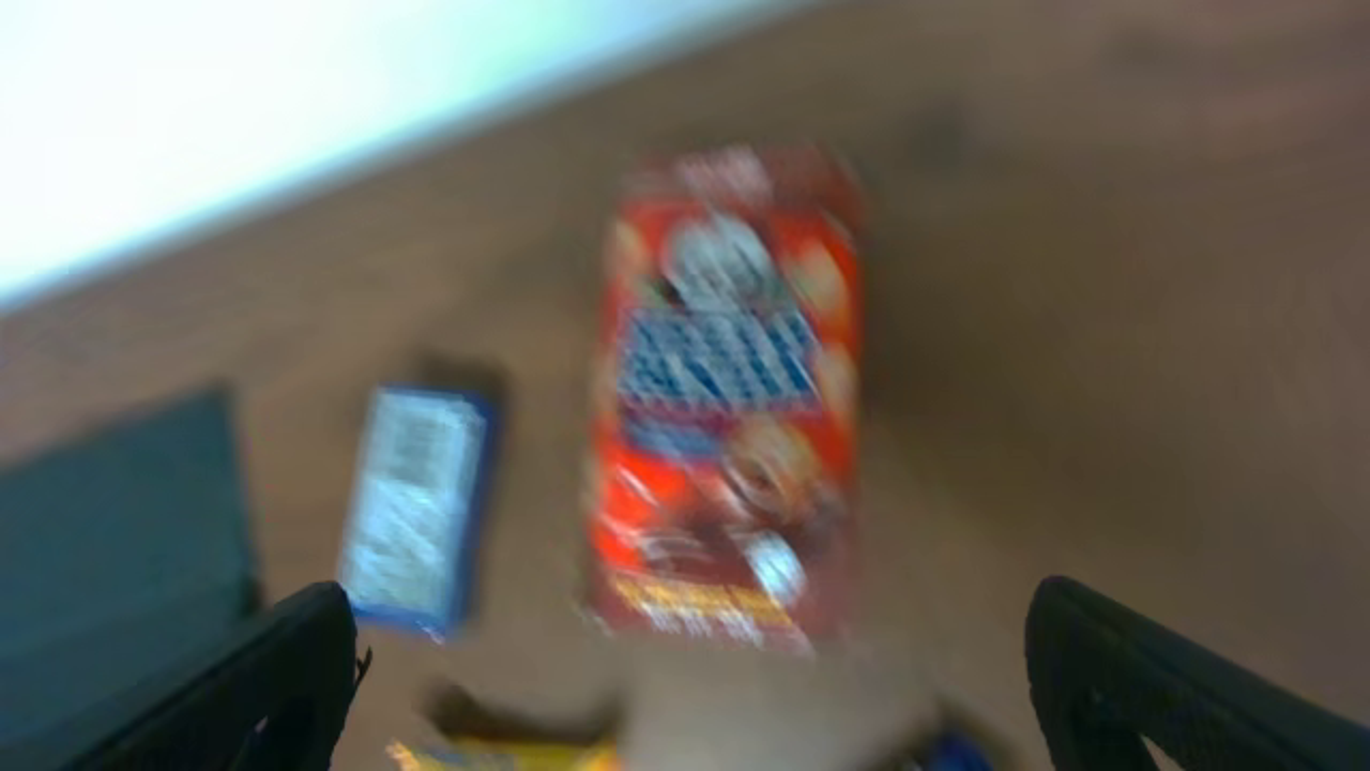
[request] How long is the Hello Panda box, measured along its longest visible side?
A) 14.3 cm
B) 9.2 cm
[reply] A) 14.3 cm
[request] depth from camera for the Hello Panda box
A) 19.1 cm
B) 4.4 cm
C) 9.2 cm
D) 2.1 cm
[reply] A) 19.1 cm
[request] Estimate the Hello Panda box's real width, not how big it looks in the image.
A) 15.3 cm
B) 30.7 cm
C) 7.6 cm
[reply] C) 7.6 cm
